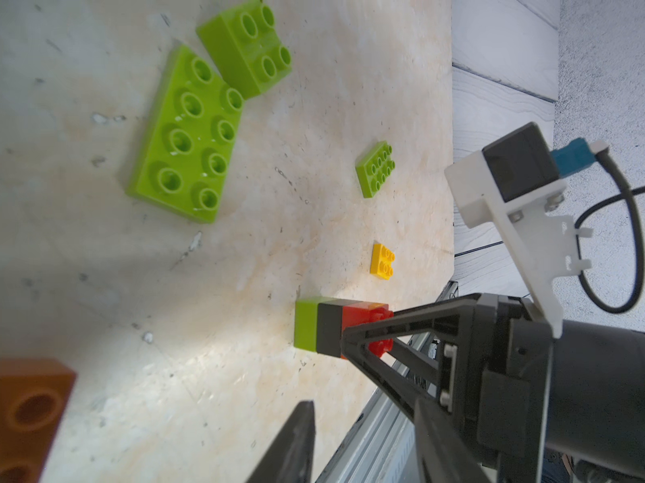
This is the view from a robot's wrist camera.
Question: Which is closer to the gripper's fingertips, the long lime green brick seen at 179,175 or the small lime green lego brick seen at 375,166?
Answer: the long lime green brick

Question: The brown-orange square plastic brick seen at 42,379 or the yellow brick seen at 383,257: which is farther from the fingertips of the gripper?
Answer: the yellow brick

